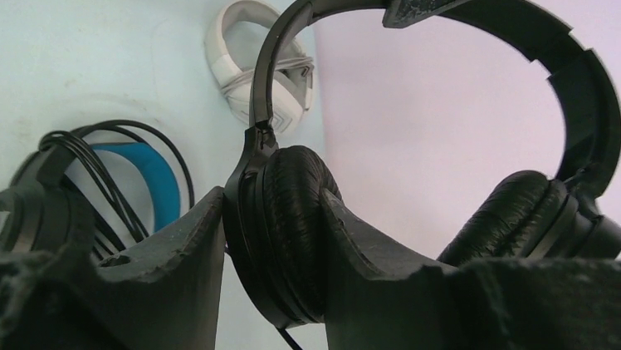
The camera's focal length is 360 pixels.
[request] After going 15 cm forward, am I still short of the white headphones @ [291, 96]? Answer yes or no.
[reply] yes
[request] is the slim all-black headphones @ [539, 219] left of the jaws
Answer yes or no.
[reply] no
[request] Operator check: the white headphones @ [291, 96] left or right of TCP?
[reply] right
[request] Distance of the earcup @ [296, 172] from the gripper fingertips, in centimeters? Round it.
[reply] approx. 3 cm
